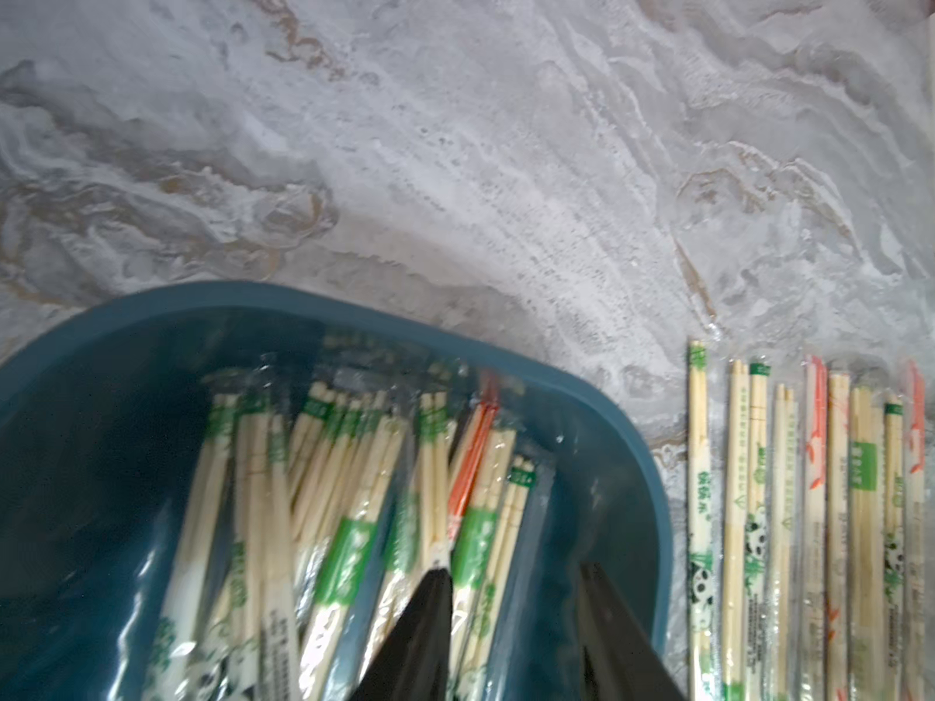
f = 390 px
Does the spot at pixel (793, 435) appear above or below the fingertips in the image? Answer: Above
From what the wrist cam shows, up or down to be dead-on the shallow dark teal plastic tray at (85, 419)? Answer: Up
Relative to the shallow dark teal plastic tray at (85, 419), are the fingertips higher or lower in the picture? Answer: Lower
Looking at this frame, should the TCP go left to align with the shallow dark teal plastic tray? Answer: Yep
